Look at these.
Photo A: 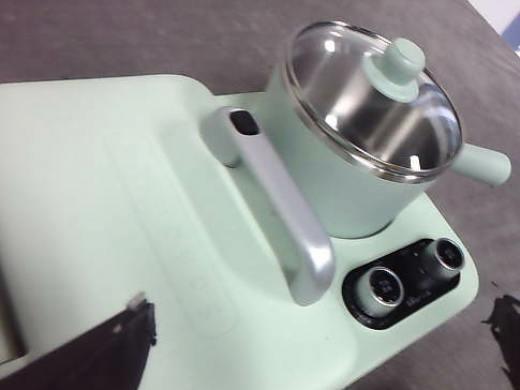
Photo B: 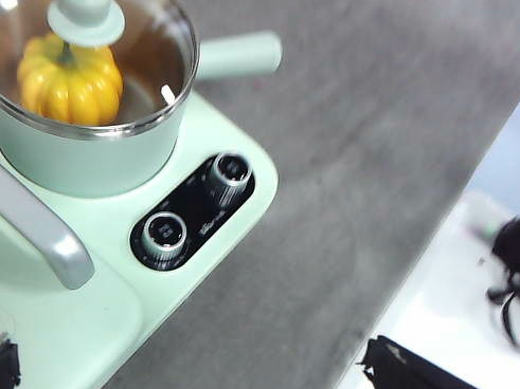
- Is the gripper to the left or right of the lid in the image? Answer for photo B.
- Right.
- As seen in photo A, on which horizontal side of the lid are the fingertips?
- Left.
